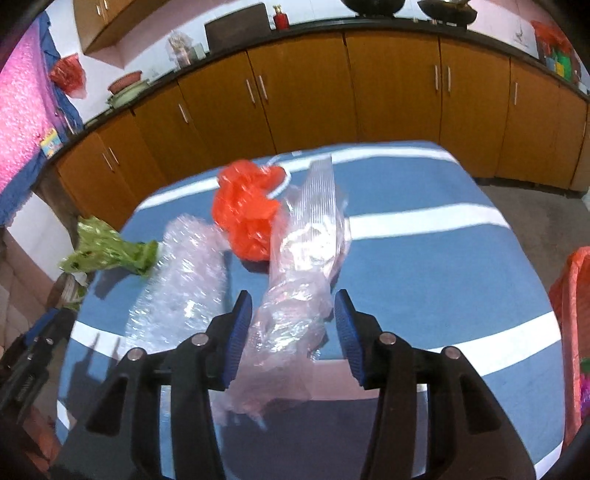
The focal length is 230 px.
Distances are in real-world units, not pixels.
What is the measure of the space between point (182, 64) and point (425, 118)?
1.397 meters

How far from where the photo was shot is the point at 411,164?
0.247m

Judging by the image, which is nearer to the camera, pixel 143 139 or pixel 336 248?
pixel 336 248

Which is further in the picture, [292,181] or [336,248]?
[292,181]

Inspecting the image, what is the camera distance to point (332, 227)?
0.132 metres

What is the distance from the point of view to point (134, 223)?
0.321 m

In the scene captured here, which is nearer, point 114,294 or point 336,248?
point 336,248

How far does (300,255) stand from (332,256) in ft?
0.061

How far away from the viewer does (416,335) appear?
0.125 m

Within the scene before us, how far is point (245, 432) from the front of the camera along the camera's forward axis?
0.104 m

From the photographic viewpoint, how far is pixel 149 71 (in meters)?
1.126

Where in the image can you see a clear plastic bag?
(295, 288)

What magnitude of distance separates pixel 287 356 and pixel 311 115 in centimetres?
93.7

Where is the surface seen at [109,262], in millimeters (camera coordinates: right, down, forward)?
(-222, 26, 205)

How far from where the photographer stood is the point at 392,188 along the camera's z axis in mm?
226

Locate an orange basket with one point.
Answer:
(572,332)

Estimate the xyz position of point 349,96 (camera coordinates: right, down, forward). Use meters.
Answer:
(0.216, -0.565, 0.741)

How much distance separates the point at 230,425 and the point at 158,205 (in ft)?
1.150

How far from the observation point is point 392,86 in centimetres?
66.4

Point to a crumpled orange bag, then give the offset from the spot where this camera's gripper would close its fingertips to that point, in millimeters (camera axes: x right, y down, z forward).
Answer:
[247, 213], offset (-36, -57, 39)
